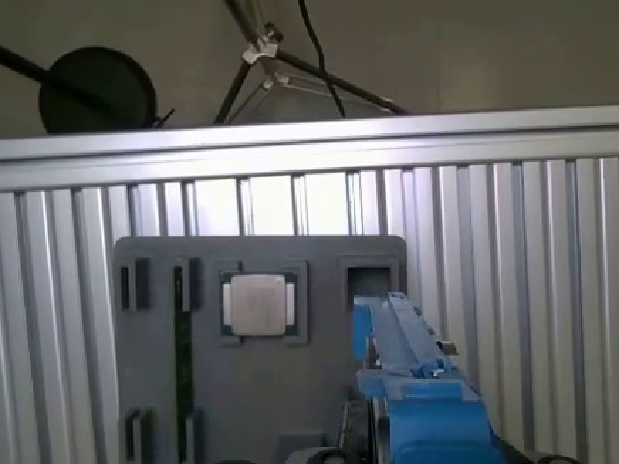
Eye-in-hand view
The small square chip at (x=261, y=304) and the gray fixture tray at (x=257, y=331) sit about 1.9 centimeters from each other.
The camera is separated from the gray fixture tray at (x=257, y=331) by 38.7 centimeters.
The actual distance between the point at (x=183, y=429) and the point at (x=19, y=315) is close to 14.6 centimeters.
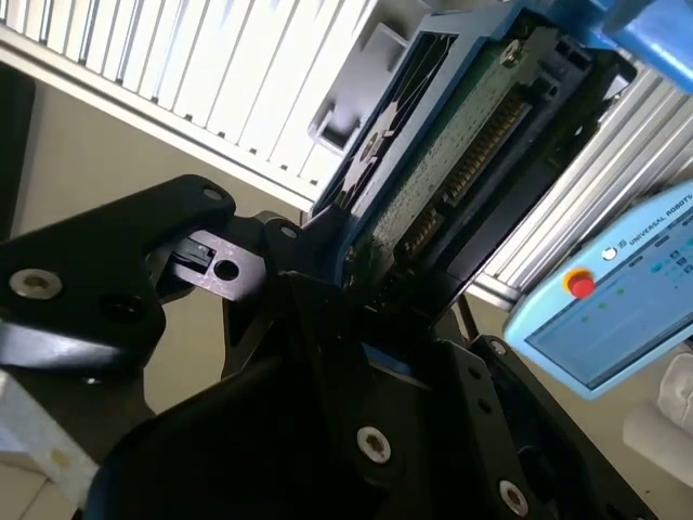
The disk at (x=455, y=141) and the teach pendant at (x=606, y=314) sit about 57.2 centimeters from each other.
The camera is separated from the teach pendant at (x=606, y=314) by 56.4 centimeters.
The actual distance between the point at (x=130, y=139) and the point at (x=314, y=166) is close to 105.6 centimeters.
